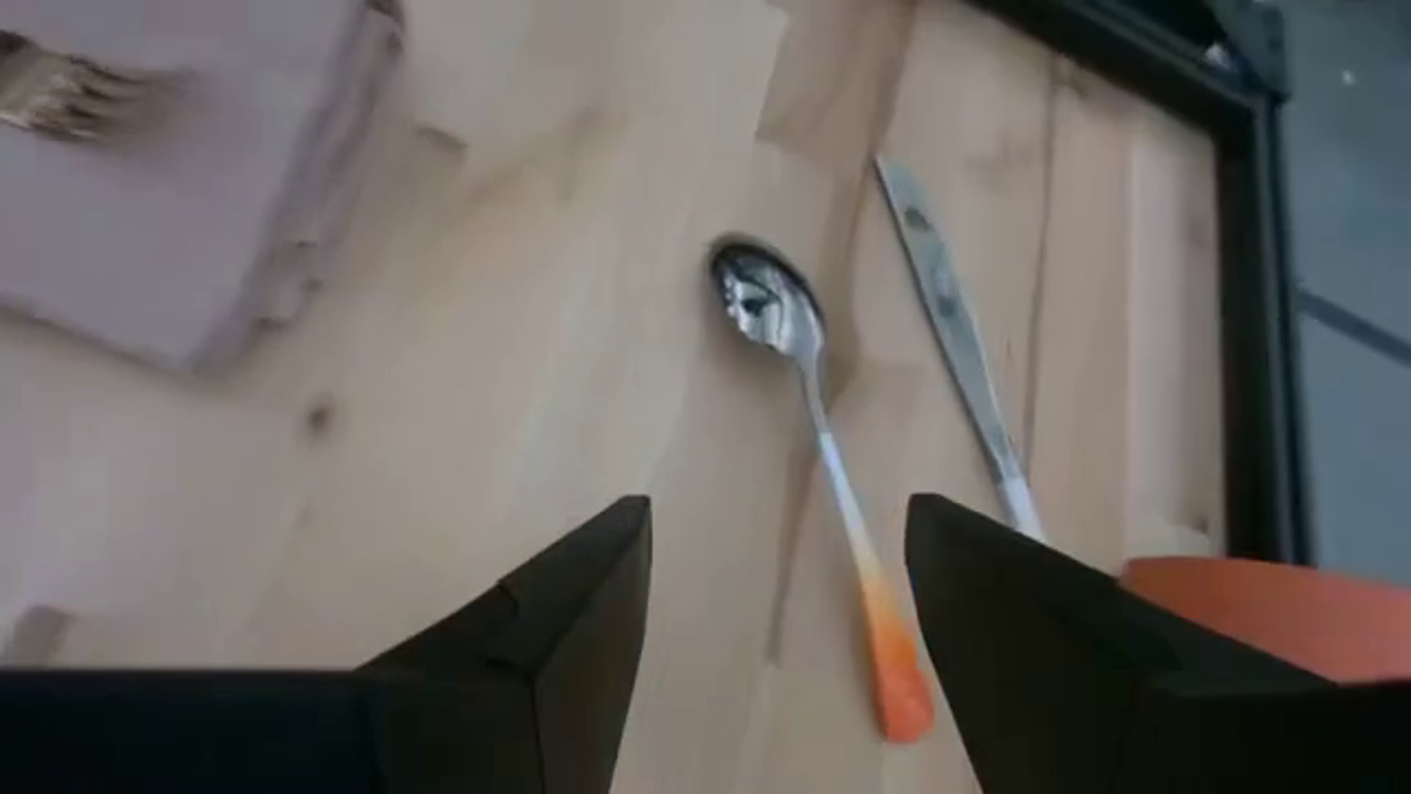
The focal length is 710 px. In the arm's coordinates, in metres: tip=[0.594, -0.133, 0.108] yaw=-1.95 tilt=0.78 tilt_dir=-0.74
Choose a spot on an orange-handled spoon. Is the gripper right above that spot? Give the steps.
Orange-handled spoon: pixel (847, 503)
Where the gripper would land: (626, 590)
Gap right in the image ≈ 0.069 m
Gap up in the image ≈ 0.029 m
Image right, in the arm's axes = (cos(yaw), sin(yaw)) = (cos(-1.95), sin(-1.95)) = (-0.370, -0.929)
Image up, in the arm's axes = (-sin(yaw), cos(yaw)) = (0.929, -0.370)
Move = gap right * image right + gap up * image up = 0.069 * (-0.370, -0.929) + 0.029 * (0.929, -0.370) = (0.001, -0.075) m
New position = tip + move = (0.594, -0.133) + (0.001, -0.075) = (0.595, -0.208) m
Length of the move = sqrt(0.001^2 + (-0.075)^2) = 0.075 m
Lined up (within 0.02 m)? 0.075 >= 0.02, so no
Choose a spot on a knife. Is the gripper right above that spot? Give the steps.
Knife: pixel (957, 342)
Where the gripper would land: (626, 590)
Gap right in the image ≈ 0.119 m
Gap up in the image ≈ 0.093 m
Image right, in the arm's axes = (cos(yaw), sin(yaw)) = (cos(-1.95), sin(-1.95)) = (-0.370, -0.929)
Image up, in the arm's axes = (-sin(yaw), cos(yaw)) = (0.929, -0.370)
Move = gap right * image right + gap up * image up = 0.119 * (-0.370, -0.929) + 0.093 * (0.929, -0.370) = (0.042, -0.145) m
New position = tip + move = (0.594, -0.133) + (0.042, -0.145) = (0.636, -0.278) m
Length of the move = sqrt(0.042^2 + (-0.145)^2) = 0.151 m
Lined up (within 0.02 m)? 0.151 >= 0.02, so no
